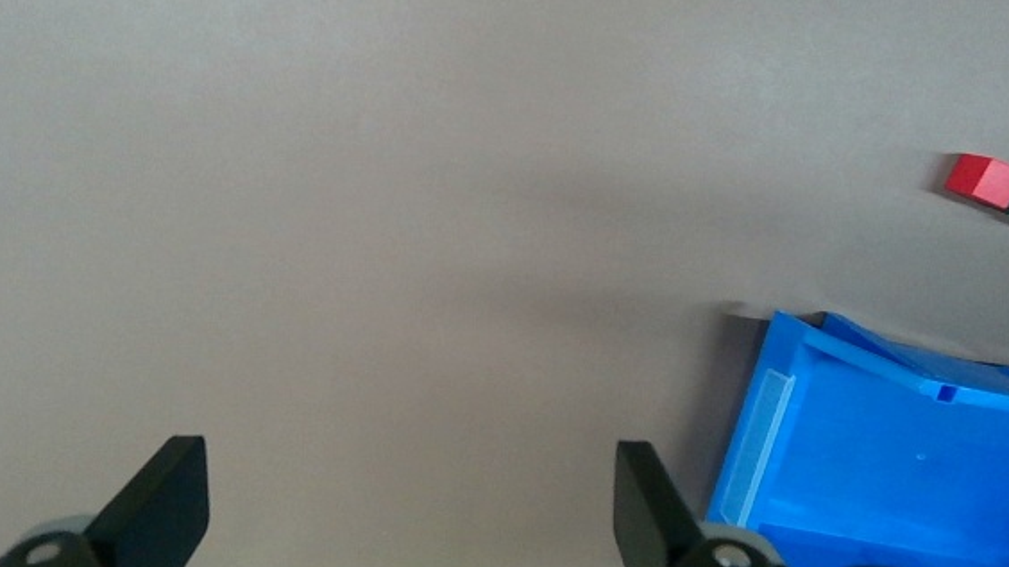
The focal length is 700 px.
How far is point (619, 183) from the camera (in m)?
0.610
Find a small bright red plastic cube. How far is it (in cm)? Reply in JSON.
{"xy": [984, 179], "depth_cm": 58.3}
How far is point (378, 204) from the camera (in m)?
0.609
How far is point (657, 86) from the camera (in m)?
0.594
